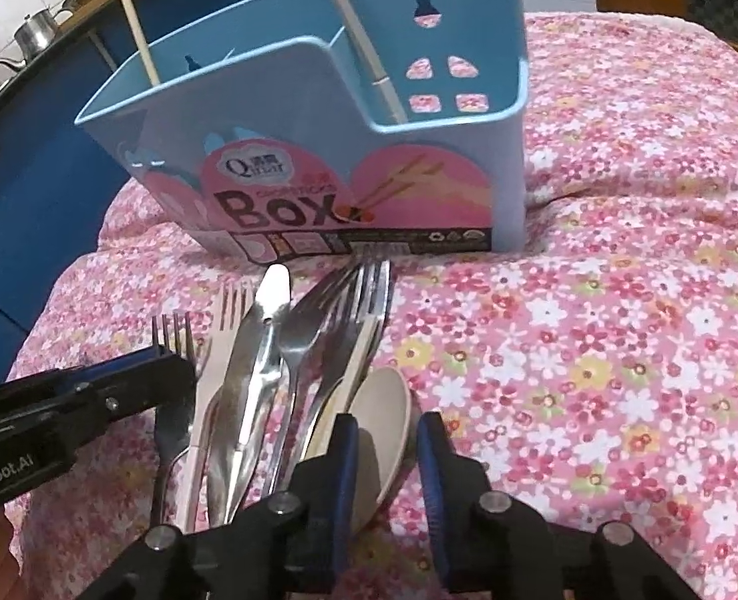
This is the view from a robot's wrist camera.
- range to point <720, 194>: 0.141 m
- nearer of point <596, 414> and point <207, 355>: Point <596, 414>
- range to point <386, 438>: 0.118 m
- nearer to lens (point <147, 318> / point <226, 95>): Point <226, 95>
